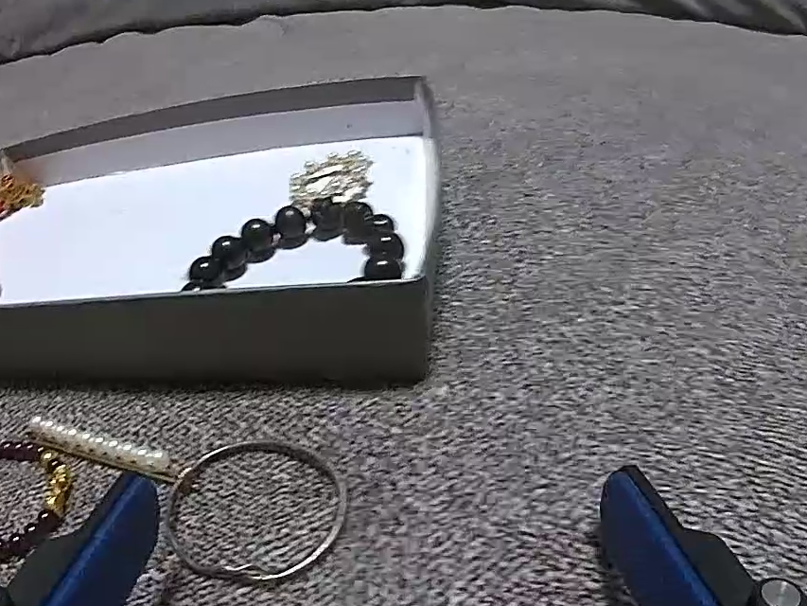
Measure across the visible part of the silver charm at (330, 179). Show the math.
Real size ≈ 3.9 cm
Opposite edges: (289, 188), (369, 171)
Size in the image = √((369 - 289)² + (188 - 171)²) = 82 px
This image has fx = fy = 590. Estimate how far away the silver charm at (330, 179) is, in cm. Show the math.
Depth = focal length × real size / size in the image = 590 × 3.9 / 82 = 28.1 cm
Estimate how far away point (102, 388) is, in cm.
18.1
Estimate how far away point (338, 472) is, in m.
0.147
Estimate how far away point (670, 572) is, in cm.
7.9
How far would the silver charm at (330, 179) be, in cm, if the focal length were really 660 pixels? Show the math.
Depth = focal length × real size / size in the image = 660 × 3.9 / 82 = 31.4 cm
